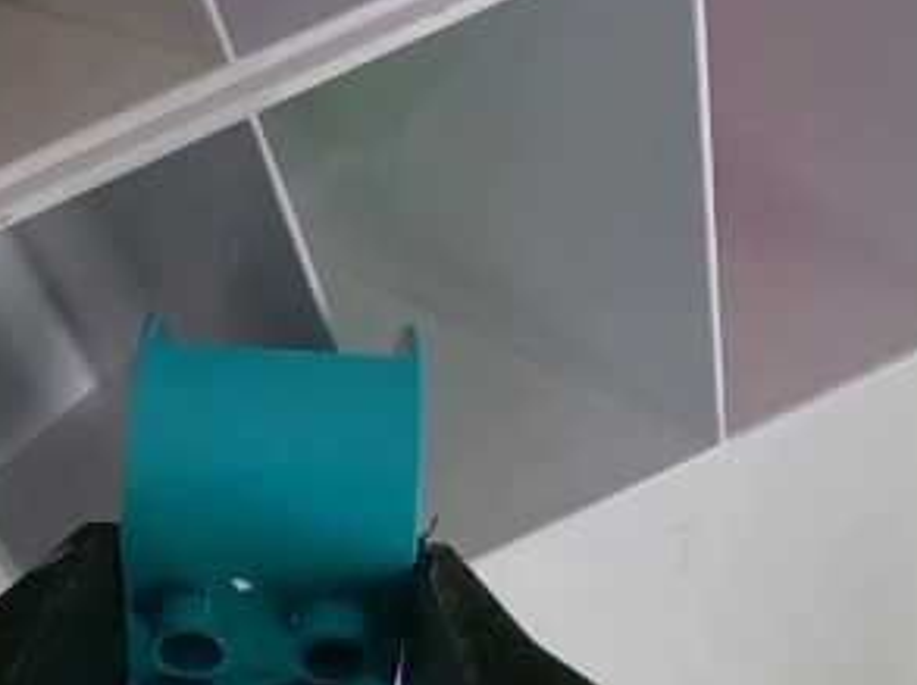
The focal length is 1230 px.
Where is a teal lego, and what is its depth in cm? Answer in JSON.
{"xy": [273, 461], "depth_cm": 13.2}
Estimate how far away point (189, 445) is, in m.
0.131
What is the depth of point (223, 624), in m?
0.138
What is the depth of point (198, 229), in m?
0.165
